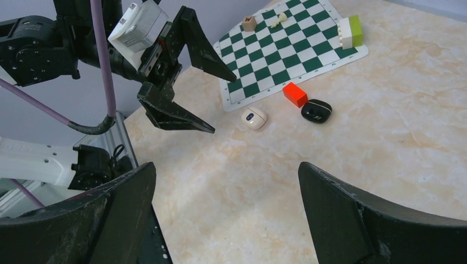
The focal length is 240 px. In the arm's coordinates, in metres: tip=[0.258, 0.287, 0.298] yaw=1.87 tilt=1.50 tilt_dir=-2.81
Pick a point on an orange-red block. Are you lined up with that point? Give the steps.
Orange-red block: at (294, 93)
Where the gripper would land, going straight down: (299, 246)
Gap right in the picture ≈ 0.041 m (measured in the arm's xy plane; from this camera angle, the point appears left of the landing spot)
Gap up in the picture ≈ 0.278 m
Picture right, in the arm's axes = (cos(yaw), sin(yaw)) = (cos(1.87), sin(1.87)) = (-0.295, 0.956)
Picture up, in the arm's axes = (-sin(yaw), cos(yaw)) = (-0.956, -0.295)
Move = gap right * picture right + gap up * picture up = 0.041 * (-0.295, 0.956) + 0.278 * (-0.956, -0.295) = (-0.278, -0.043) m
Goal = tip + move = (0.258, 0.287) + (-0.278, -0.043) = (-0.020, 0.244) m
Length of the move = sqrt((-0.278)^2 + (-0.043)^2) = 0.281 m
Lined up (within 0.02 m)? 0.281 >= 0.02, so no
